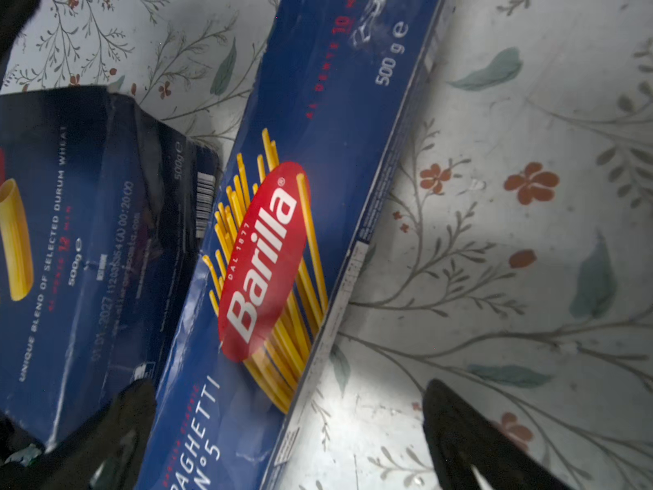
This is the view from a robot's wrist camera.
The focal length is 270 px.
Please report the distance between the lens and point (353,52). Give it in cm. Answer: 10.8 centimetres
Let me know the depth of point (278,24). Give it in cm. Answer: 12.1 centimetres
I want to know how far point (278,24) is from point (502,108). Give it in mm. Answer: 105 millimetres
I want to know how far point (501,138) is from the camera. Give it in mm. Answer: 129 millimetres
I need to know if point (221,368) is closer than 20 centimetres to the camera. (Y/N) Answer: Y
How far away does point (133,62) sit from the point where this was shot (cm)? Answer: 19.0 centimetres
